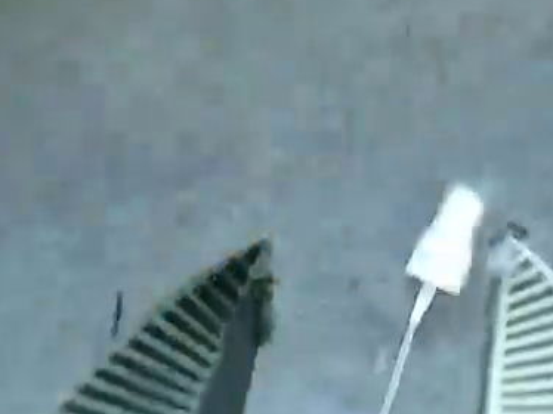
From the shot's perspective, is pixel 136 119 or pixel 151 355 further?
pixel 136 119

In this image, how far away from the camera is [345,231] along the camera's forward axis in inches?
11.22

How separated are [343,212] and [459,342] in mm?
69

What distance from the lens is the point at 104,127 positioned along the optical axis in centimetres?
32.9

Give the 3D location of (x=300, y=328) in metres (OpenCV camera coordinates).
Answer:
(0.011, 0.052, 0.291)

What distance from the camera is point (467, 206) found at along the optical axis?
0.26 metres

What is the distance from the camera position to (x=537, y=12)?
26.0 cm

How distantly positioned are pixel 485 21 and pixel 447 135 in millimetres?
49

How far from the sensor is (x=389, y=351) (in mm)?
278

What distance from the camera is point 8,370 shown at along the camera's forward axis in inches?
13.51

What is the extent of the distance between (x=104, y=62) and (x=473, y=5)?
17.9 centimetres

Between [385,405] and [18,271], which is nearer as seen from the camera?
[385,405]

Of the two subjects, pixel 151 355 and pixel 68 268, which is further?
pixel 68 268

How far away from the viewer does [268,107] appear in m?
0.30

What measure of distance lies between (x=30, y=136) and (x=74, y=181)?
0.04 meters

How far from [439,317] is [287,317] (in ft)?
0.21

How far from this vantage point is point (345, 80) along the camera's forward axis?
0.29 meters

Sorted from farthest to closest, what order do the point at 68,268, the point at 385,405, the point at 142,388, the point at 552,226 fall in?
the point at 68,268 → the point at 385,405 → the point at 552,226 → the point at 142,388

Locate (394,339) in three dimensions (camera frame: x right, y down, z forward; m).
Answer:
(0.048, 0.054, 0.277)

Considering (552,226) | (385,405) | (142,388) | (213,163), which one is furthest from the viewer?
(213,163)

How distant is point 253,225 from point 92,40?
0.419ft

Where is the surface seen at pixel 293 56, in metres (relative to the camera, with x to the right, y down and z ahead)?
(0.008, -0.067, 0.295)

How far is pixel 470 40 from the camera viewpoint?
0.882 feet
